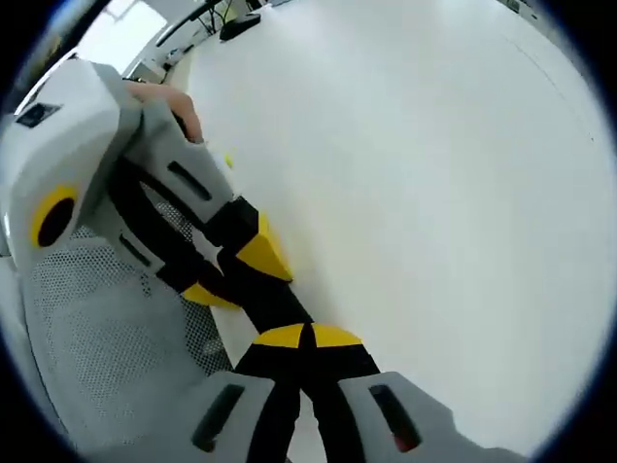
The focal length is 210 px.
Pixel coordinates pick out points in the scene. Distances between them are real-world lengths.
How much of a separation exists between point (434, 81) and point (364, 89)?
73 mm

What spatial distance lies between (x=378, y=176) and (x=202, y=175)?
11.0 centimetres

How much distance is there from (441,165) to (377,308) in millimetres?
109

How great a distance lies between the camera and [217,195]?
0.288ft

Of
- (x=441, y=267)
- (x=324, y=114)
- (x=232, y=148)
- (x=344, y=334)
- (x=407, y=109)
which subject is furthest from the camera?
(x=232, y=148)

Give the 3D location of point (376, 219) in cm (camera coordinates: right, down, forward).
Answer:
(4.5, -0.8, 13.0)

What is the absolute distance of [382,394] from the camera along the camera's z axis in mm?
48

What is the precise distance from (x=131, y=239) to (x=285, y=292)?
10.6 centimetres

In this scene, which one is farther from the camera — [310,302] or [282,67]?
[282,67]

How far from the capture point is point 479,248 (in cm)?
10.2

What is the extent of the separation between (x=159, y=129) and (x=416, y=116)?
0.171m

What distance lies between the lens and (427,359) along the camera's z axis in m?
0.103

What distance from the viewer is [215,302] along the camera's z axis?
12.4 cm

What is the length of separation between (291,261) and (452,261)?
0.112 m

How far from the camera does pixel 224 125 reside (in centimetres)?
19.6

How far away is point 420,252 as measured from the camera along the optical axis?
117 millimetres

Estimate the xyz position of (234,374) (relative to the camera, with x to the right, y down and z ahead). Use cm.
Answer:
(-2.5, 5.0, 5.5)

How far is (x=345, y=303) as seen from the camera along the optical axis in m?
0.128

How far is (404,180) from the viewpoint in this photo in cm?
12.7

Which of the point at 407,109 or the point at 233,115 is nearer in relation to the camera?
the point at 407,109

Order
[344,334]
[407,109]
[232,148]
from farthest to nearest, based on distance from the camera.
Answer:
[232,148]
[407,109]
[344,334]

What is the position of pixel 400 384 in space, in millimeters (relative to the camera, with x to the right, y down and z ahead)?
(30, 49, 47)

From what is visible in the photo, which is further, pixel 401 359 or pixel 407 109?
pixel 407 109
